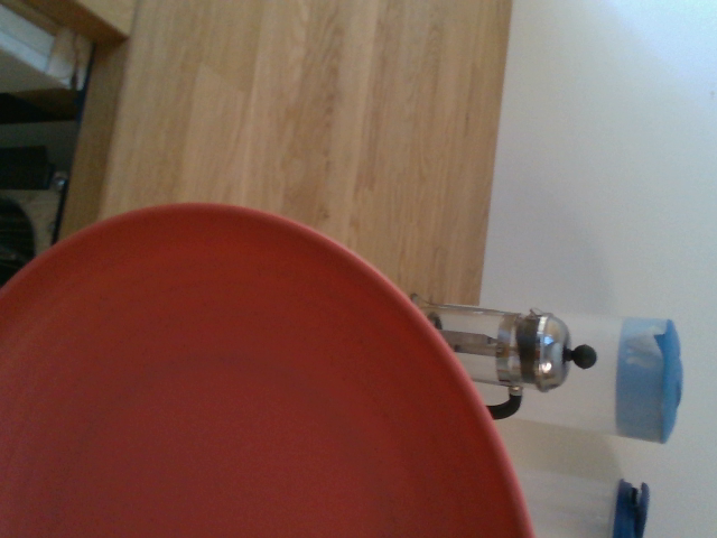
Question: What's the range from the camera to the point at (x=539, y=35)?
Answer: 1023 mm.

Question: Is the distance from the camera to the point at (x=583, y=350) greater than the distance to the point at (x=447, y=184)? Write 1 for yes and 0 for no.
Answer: 0

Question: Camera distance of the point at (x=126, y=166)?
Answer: 354 mm.

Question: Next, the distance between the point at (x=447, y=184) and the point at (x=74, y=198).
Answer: 527 mm.

